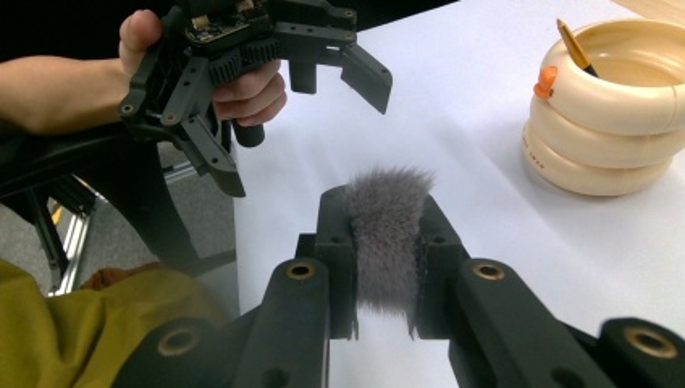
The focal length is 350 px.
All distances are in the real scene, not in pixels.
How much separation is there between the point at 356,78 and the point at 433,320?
16.6cm

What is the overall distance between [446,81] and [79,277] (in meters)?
1.35

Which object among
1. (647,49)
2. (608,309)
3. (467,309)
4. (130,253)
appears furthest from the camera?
(130,253)

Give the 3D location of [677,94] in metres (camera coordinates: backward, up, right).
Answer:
(-0.200, 0.056, 0.193)

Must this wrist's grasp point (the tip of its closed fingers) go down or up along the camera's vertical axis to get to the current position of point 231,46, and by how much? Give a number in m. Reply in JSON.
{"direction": "up", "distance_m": 0.092}

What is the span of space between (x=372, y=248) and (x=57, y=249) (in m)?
1.47

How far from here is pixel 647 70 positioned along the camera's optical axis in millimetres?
255

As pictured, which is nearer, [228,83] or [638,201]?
[228,83]

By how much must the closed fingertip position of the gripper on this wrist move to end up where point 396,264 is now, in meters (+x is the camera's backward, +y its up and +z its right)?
(0.031, -0.010, 0.004)

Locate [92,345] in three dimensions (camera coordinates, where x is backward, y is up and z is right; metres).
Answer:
(-0.315, -0.138, -0.226)

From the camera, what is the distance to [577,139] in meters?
0.24

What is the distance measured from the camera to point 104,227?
52.08 inches

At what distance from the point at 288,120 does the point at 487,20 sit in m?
0.30

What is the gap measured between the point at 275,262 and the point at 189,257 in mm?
337

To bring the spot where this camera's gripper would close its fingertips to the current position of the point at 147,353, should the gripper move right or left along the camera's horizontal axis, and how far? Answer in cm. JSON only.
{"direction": "left", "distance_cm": 3.8}

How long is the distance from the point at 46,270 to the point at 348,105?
4.551 ft

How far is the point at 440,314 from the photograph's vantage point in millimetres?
79

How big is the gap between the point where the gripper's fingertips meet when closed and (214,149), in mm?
89

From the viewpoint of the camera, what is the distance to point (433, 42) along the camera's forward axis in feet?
1.50

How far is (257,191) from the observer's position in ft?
1.16

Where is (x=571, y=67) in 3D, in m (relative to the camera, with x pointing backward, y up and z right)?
(-0.230, 0.083, 0.151)

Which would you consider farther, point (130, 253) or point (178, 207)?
point (178, 207)

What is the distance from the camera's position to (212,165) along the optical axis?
0.513 ft

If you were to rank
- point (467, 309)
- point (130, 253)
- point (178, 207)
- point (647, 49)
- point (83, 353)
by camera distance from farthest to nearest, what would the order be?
point (178, 207)
point (130, 253)
point (83, 353)
point (647, 49)
point (467, 309)

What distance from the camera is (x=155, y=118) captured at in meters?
0.18

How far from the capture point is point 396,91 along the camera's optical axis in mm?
410
